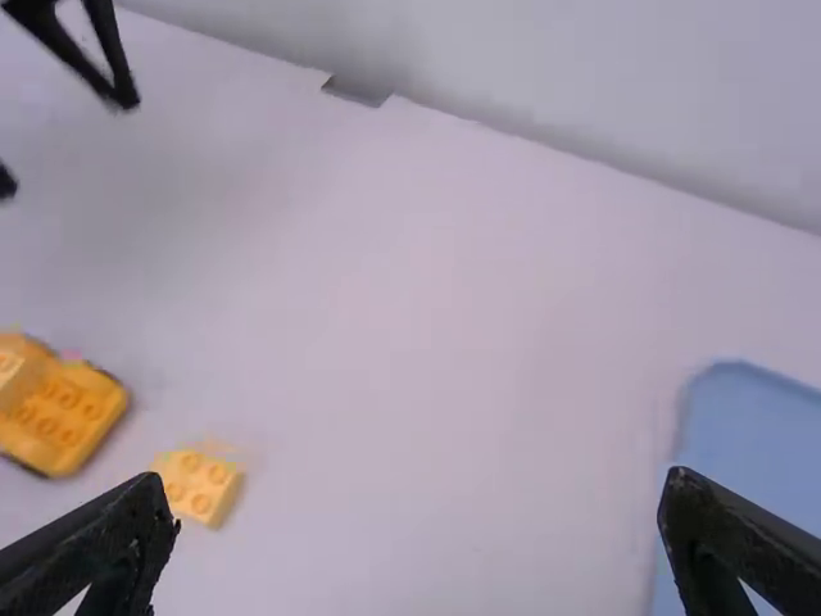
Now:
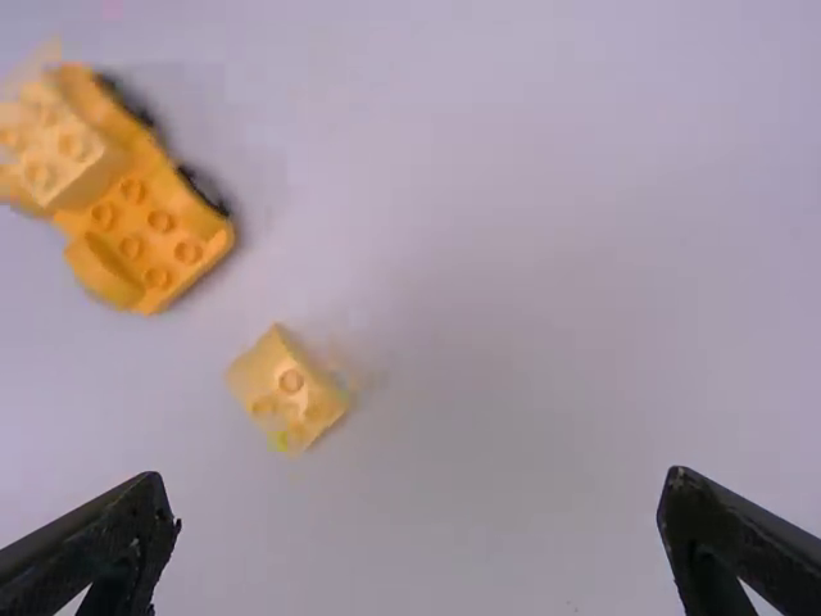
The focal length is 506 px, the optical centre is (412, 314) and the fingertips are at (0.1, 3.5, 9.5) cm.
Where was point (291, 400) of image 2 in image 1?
[195, 475]
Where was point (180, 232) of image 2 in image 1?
[83, 401]
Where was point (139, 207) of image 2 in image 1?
[50, 398]
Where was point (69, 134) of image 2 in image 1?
[1, 357]
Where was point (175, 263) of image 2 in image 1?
[82, 423]
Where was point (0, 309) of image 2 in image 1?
out of view
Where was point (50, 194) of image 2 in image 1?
out of view
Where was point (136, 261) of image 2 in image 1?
[51, 433]
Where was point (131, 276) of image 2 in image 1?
[49, 443]
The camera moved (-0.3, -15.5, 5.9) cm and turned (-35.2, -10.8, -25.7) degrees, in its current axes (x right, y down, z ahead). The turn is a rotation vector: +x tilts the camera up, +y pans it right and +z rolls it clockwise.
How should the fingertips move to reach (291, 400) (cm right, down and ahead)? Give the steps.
In image 1: (195, 475)
Lens distortion: small
Corrected for the turn = (195, 475) rotated by (35.2, 10.8, 25.7) degrees = (316, 74)
Shift in y = 74 − 400 = -326 px
Pixels from centre = 74 − 314 = -240 px
Depth = (focal length × move down − pixels from centre × move ahead) / shift = (506 × (-15.5) − (-240) × 5.9) / (-326) = (-7843 − (-1416)) / (-326) = -6427 / (-326) = 19.7 cm
Right of the camera = (x − centre x) × depth / focal length = (291 − 412) × 19.7 / 506 = -4.7 cm
Down from the camera = (y − centre y) × depth / focal length = (400 − 314) × 19.7 / 506 = 3.3 cm
Offset = (right, down, depth) − fingertips = (-4.7, 3.3, 19.7) − (0.1, 3.5, 9.5) = (-4.8, -0.2, 10.2) cm
Between the fingers? no
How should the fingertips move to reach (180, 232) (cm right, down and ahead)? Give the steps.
In image 1: (83, 401)
Lens distortion: small
Corrected for the turn = (83, 401) rotated by (35.2, 10.8, 25.7) degrees = (229, -59)
Shift in y = -59 − 232 = -291 px
Pixels from centre = -59 − 314 = -373 px
Depth = (focal length × move down − pixels from centre × move ahead) / shift = (506 × (-15.5) − (-373) × 5.9) / (-291) = (-7843 − (-2200.7)) / (-291) = -5642.3 / (-291) = 19.4 cm
Right of the camera = (x − centre x) × depth / focal length = (180 − 412) × 19.4 / 506 = -8.9 cm
Down from the camera = (y − centre y) × depth / focal length = (232 − 314) × 19.4 / 506 = -3.1 cm
Offset = (right, down, depth) − fingertips = (-8.9, -3.1, 19.4) − (0.1, 3.5, 9.5) = (-9.0, -6.6, 9.9) cm
Between the fingers? no
